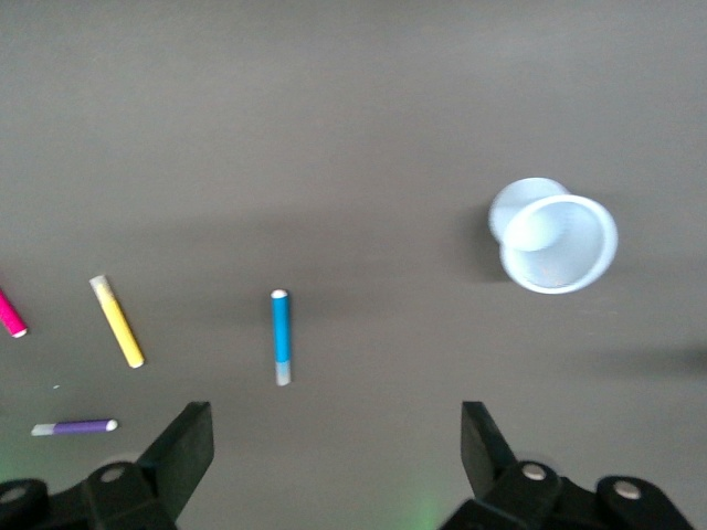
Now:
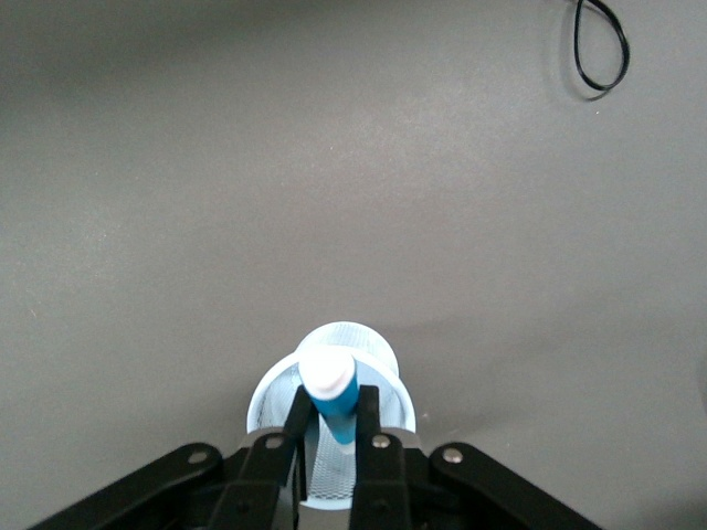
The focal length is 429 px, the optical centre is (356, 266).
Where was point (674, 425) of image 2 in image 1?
out of view
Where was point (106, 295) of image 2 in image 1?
[378, 118]
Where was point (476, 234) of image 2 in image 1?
[669, 135]
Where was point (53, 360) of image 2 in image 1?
[328, 158]
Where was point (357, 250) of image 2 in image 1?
[575, 126]
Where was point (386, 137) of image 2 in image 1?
[635, 37]
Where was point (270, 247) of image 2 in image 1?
[510, 109]
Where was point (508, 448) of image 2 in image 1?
[621, 289]
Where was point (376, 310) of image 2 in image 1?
[571, 175]
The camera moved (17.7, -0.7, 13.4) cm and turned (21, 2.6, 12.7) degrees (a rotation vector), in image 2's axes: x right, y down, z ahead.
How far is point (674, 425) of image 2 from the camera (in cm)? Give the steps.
In image 1: out of view, so can't triangulate
Depth ~ 32.4 cm
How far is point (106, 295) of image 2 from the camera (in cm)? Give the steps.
In image 1: (378, 118)
Lens distortion: small
Without the rotation = (378, 118) rotated by (-21, -2.6, -12.7) degrees = (343, 281)
Shift in x = 343 - 106 = 237 px
Pixels from centre = 343 - 356 = -13 px
Depth = (focal length * move right - pixels from centre * move ahead) / shift = (429 * 17.7 - (-13) * 13.4) / 237 = (7593.3 - (-174.2)) / 237 = 7767.5 / 237 = 32.8 cm
